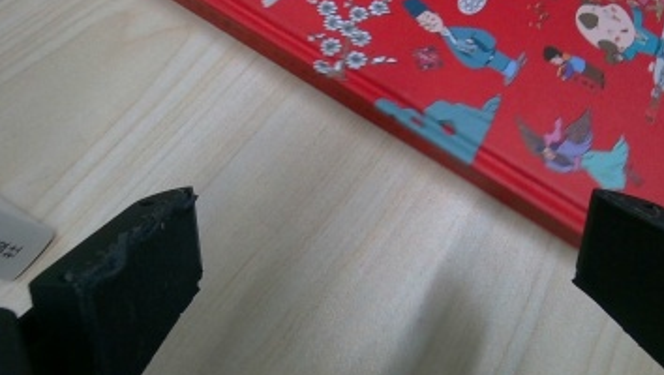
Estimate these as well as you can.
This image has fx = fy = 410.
Question: Which is further off, the point at (x=606, y=242) or the point at (x=409, y=321)?
A. the point at (x=606, y=242)
B. the point at (x=409, y=321)
Answer: B.

Question: is the point at (x=537, y=355) further away than 10 inches from cam
A. No
B. Yes
Answer: A.

Question: The point at (x=15, y=10) and the point at (x=237, y=287): which is further from the camera?
A. the point at (x=15, y=10)
B. the point at (x=237, y=287)
Answer: A.

Question: what is distance of the point at (x=117, y=92) to the camera
A. 11.5 inches
B. 5.6 inches
Answer: B.

Question: Depth to the point at (x=426, y=182), please.
A. 2.9 inches
B. 10.3 inches
C. 5.4 inches
Answer: C.

